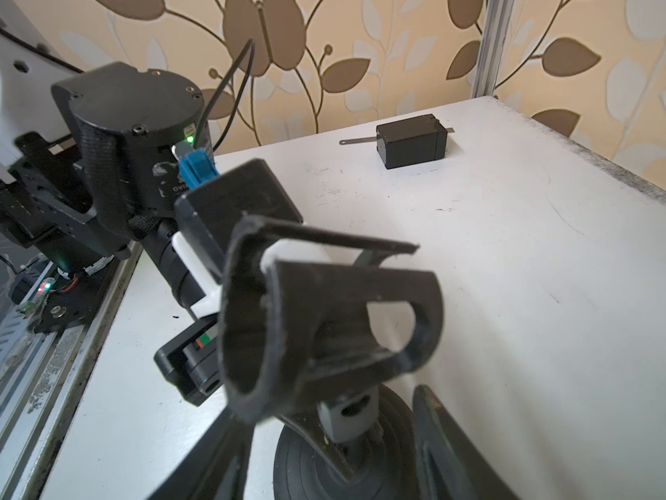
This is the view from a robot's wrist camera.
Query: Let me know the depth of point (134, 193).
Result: It's about 157 mm away.
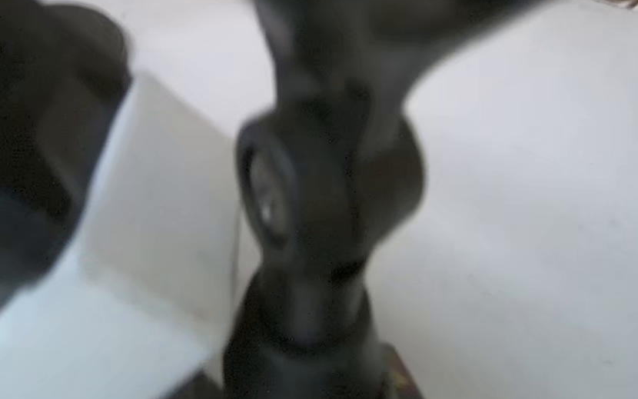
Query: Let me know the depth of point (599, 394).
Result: It's about 242 mm away.
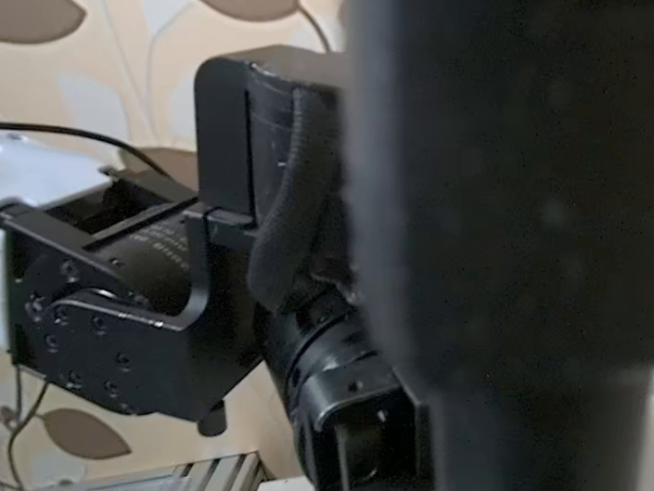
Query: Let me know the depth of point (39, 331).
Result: It's about 257 mm away.
